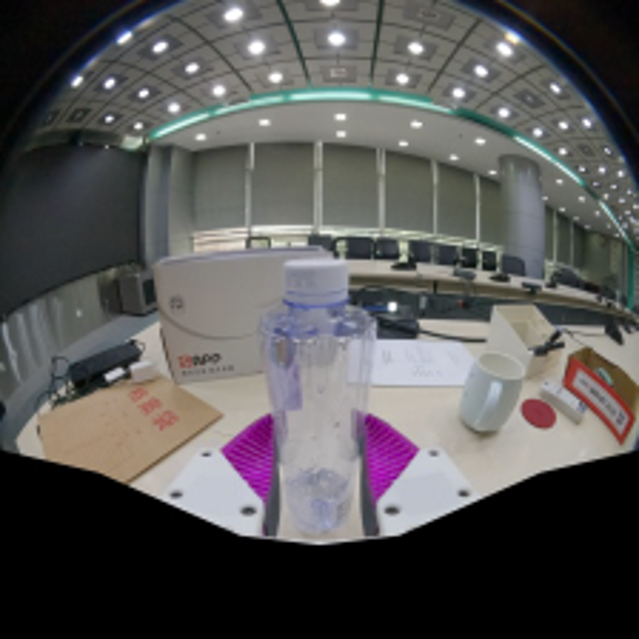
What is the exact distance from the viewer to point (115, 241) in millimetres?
2591

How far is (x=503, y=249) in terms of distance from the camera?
143.17 inches

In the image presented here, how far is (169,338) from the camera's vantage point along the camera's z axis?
36.0 cm

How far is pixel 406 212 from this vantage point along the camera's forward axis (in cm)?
484.0

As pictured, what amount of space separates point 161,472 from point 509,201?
206.47 inches

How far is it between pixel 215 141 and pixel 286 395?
5187mm

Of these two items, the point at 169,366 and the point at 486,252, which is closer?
the point at 169,366

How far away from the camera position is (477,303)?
1890mm

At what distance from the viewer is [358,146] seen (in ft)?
13.997

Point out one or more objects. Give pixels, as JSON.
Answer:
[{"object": "clear ribbed water bottle", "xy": [320, 386]}]

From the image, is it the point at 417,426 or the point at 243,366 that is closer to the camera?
the point at 417,426

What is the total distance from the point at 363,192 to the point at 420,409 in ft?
16.767

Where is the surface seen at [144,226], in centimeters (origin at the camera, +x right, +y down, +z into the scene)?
(-290.2, -149.8, 309.6)

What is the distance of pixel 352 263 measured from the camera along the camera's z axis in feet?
7.296

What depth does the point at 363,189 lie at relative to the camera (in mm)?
4597

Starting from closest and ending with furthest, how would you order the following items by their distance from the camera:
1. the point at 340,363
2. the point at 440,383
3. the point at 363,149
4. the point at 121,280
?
the point at 340,363 < the point at 440,383 < the point at 121,280 < the point at 363,149

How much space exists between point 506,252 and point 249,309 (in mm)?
4922

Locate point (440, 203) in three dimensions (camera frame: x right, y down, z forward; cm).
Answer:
(275.0, -262.4, 481.3)
